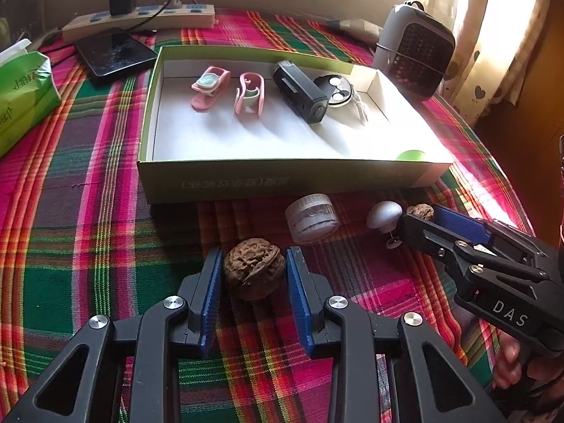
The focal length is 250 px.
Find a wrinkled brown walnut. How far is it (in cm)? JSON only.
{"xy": [254, 267], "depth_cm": 10.6}
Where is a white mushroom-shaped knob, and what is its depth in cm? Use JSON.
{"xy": [383, 217], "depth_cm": 14.2}
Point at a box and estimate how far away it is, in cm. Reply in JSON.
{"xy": [186, 165], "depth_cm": 11.8}
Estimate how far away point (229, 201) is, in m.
0.150
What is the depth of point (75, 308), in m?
0.096
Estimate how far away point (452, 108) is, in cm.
37.0
